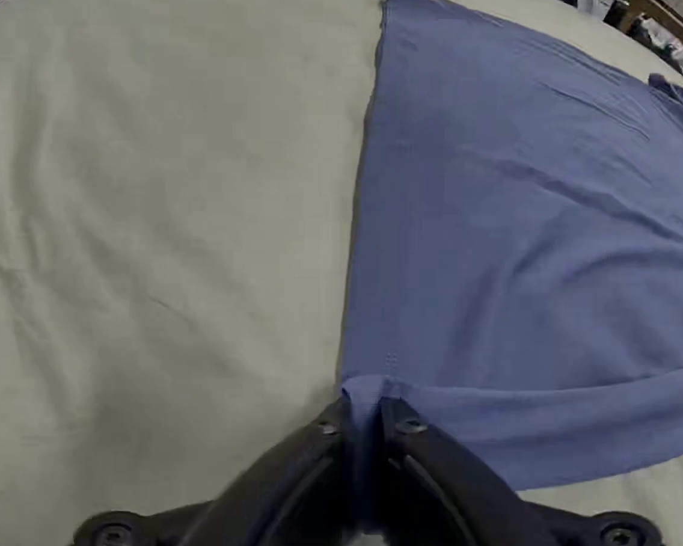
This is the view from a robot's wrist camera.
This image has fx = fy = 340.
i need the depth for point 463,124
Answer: about 0.203 m
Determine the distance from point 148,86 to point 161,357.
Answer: about 0.167 m
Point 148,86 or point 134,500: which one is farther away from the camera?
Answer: point 148,86
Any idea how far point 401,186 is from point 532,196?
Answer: about 0.087 m
